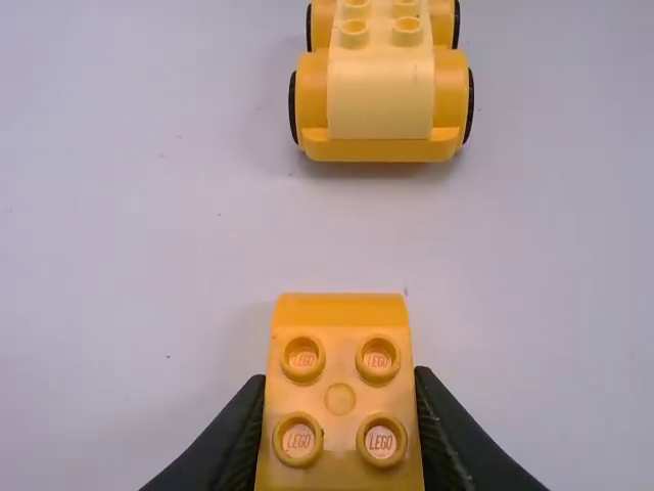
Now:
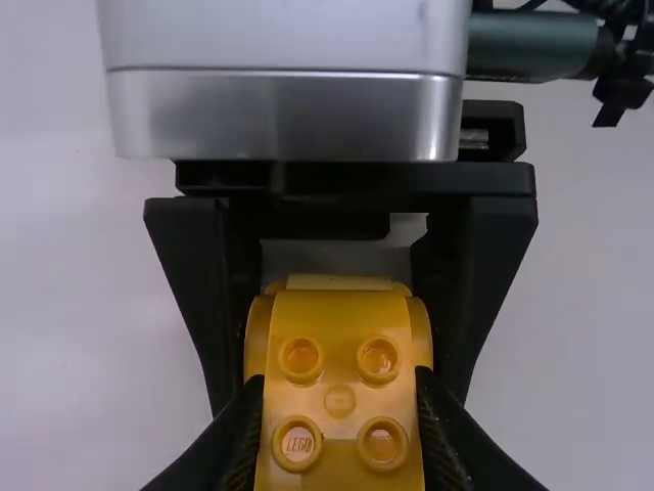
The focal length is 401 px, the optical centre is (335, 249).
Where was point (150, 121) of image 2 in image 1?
moved
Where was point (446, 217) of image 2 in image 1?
moved
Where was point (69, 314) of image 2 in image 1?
[211, 38]
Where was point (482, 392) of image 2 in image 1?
[526, 80]
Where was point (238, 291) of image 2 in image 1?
moved
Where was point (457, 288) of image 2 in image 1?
moved
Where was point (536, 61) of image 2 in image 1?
moved
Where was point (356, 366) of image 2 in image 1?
moved
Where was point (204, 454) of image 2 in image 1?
on the gripper
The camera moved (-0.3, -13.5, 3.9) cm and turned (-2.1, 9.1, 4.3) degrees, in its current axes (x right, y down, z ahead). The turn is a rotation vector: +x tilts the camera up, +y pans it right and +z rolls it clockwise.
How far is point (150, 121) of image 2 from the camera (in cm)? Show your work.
In image 1: it moved, so can't triangulate
Depth by eye ≈ 5.3 cm
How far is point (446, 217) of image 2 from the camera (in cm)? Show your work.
In image 1: it moved, so can't triangulate
Depth by eye ≈ 11.8 cm
